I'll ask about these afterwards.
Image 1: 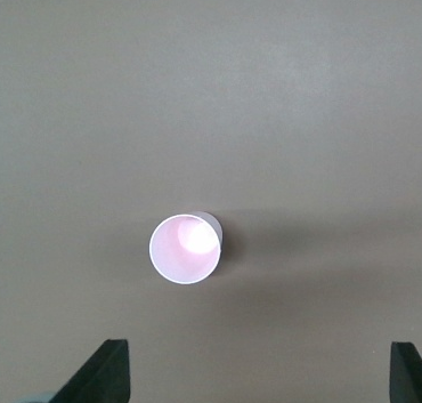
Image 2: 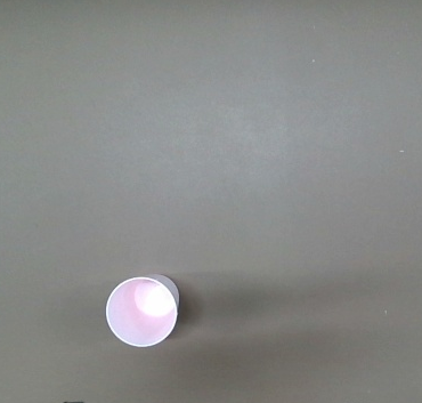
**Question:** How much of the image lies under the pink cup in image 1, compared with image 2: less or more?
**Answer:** more

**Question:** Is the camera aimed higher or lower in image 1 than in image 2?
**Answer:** lower

